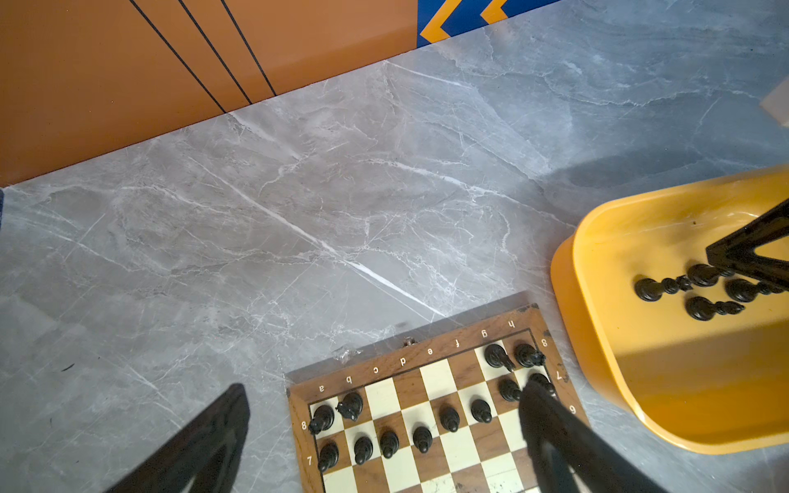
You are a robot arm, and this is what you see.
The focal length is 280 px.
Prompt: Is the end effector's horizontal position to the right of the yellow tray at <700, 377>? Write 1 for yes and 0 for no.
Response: 0

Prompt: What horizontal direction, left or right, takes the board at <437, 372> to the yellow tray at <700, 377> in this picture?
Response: right

